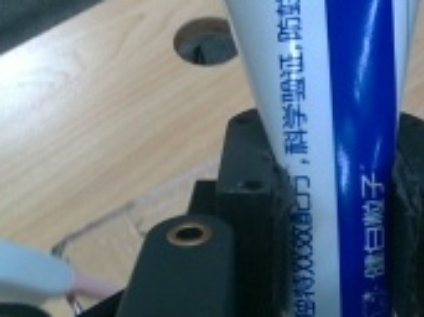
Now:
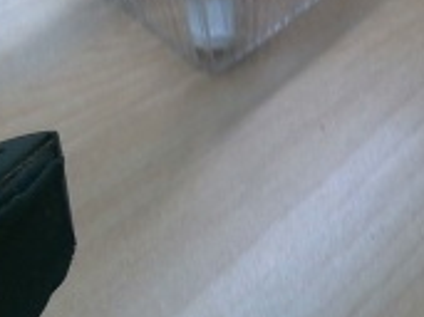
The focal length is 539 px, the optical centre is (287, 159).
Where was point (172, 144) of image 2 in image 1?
out of view
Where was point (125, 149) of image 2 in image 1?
out of view
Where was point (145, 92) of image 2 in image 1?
out of view
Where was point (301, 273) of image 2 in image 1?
out of view
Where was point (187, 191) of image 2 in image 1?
out of view
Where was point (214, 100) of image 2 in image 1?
out of view
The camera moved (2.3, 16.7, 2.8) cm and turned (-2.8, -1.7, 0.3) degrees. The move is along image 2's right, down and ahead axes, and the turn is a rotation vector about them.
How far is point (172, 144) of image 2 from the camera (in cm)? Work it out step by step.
Match in image 1: out of view, so can't triangulate
Depth by eye ≈ 18.8 cm
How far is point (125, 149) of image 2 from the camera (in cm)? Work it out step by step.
Match in image 1: out of view, so can't triangulate
Depth by eye ≈ 18.8 cm
